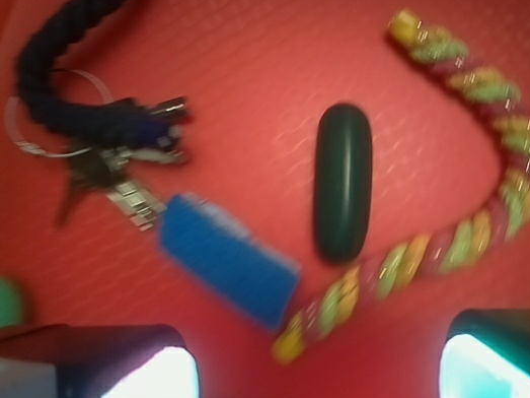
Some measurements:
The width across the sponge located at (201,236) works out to 0.033 m.
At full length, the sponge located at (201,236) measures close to 0.075 m.
